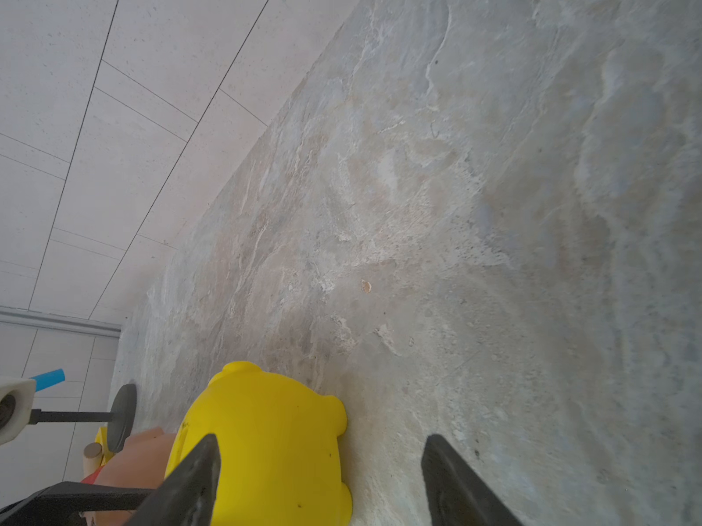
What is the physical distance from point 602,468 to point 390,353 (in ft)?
0.348

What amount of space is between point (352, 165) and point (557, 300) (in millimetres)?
191

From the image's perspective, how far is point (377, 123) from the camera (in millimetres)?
273

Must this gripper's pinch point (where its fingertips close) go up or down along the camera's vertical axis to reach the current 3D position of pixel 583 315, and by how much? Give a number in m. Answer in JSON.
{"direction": "up", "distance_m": 0.033}

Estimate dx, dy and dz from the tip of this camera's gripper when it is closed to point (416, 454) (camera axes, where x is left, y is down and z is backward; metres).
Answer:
(-0.046, 0.047, -0.077)

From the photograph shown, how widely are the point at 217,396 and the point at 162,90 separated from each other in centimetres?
38.0

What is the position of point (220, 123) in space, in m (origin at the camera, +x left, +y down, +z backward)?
(0.190, -0.186, -0.417)

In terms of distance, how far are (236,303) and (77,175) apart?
33.6 cm

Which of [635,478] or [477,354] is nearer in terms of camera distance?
[635,478]

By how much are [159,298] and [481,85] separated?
0.631 metres

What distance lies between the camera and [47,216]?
466 mm

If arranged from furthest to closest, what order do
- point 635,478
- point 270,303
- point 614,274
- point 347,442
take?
1. point 270,303
2. point 347,442
3. point 614,274
4. point 635,478

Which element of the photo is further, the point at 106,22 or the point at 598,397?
the point at 106,22

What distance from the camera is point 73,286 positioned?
61.7 cm

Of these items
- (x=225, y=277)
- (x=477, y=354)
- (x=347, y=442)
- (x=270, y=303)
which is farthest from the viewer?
(x=225, y=277)

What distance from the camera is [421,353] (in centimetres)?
18.5

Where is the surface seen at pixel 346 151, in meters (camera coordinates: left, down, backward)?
(0.007, -0.100, -0.292)

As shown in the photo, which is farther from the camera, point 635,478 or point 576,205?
point 576,205

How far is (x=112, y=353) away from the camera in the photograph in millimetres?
771

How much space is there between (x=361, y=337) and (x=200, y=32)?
0.372 meters

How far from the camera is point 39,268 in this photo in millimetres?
552

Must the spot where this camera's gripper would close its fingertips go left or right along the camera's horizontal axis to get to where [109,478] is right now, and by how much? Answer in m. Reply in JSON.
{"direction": "left", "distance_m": 0.187}

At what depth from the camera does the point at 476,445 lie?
152 mm

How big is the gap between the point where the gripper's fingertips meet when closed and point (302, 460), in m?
0.081

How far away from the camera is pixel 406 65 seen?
270 mm

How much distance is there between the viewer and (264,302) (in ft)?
1.030

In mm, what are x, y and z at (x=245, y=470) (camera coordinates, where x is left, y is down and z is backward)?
(54, 99, -141)
